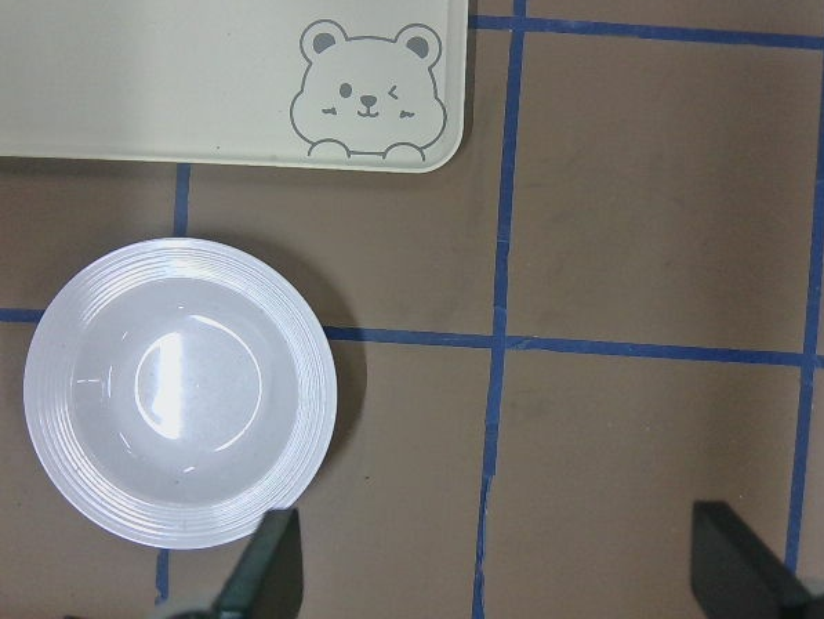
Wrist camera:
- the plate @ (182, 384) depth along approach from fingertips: 0.315 meters
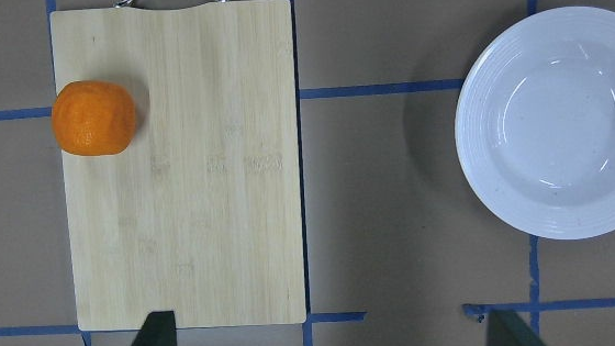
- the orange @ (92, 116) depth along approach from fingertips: 0.290 meters
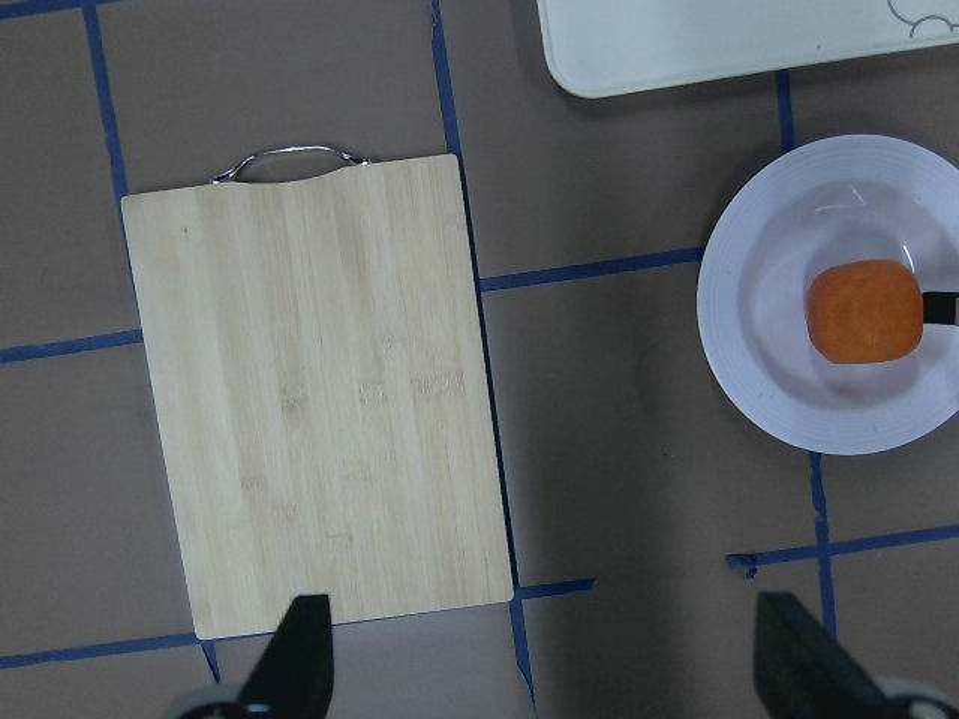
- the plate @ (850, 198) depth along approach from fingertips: 0.349 meters
